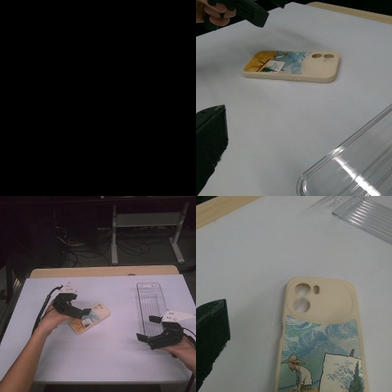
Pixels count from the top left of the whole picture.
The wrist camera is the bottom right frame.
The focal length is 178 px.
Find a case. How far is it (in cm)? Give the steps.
Location: (321, 339)
Endpoints: (282, 334), (361, 334)
Size in the image = 361 − 282 = 79 px
True size ≈ 8.4 cm
Depth = focal length × true size / size in the image = 178 × 8.4 / 79 = 18.9 cm
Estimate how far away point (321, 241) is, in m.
0.27
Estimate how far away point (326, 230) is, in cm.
28.6
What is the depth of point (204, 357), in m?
0.07
